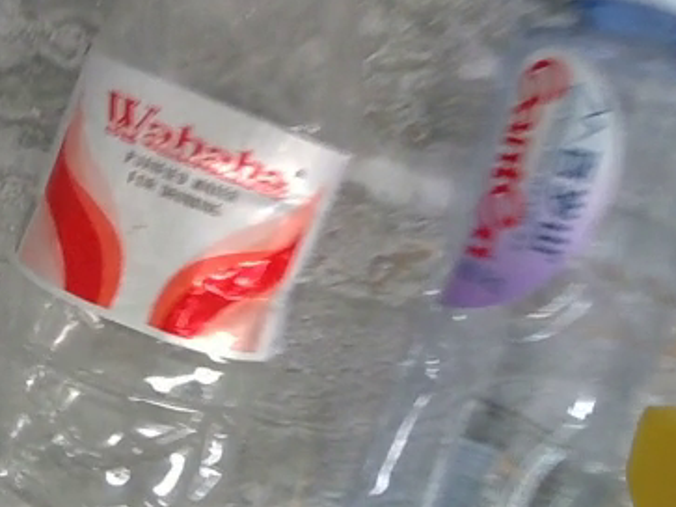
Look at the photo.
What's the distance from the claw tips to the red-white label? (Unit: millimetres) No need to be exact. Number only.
59
